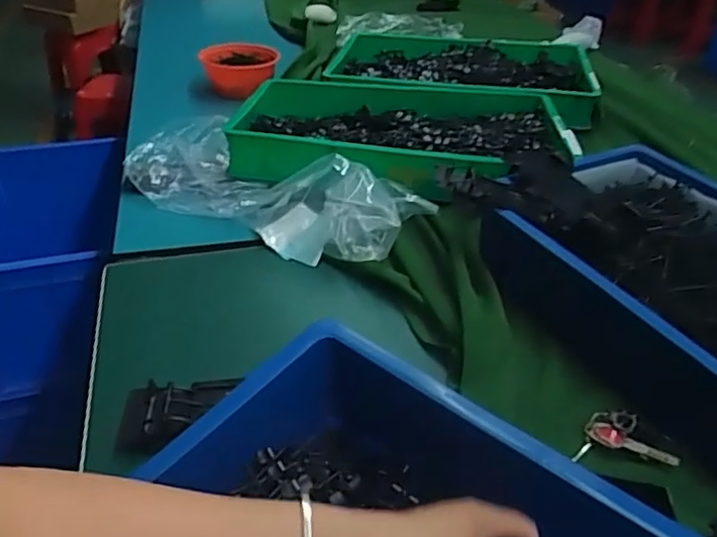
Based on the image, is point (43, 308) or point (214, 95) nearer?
point (43, 308)

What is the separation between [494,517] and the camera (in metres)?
0.359

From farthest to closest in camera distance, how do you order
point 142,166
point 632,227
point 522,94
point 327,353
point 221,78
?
point 221,78 > point 522,94 > point 142,166 > point 632,227 > point 327,353

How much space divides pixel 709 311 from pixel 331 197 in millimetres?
487

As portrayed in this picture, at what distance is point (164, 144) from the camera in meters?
1.119

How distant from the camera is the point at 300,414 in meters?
0.535

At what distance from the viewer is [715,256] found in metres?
0.697

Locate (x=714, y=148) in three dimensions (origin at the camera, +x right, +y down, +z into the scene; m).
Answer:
(0.601, -0.202, 1.064)

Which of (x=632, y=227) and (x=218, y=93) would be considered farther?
(x=218, y=93)

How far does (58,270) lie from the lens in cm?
104.4

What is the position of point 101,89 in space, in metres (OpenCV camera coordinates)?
(-0.954, -0.666, 2.340)

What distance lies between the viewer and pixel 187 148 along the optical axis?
1122 mm

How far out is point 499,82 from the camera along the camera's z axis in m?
1.245

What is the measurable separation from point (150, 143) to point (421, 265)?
0.562 meters

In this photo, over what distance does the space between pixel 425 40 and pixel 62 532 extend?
4.517 feet

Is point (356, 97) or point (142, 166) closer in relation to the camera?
point (142, 166)

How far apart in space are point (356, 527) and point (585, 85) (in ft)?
3.453

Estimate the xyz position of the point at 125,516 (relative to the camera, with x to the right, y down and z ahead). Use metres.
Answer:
(-0.113, 0.121, 0.307)

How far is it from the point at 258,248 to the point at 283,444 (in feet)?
1.310

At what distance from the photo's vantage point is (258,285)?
2.816 ft

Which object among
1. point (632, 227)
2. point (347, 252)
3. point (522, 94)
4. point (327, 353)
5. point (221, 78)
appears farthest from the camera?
point (221, 78)

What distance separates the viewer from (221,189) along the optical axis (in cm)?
98.2

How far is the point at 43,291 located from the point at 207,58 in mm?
620
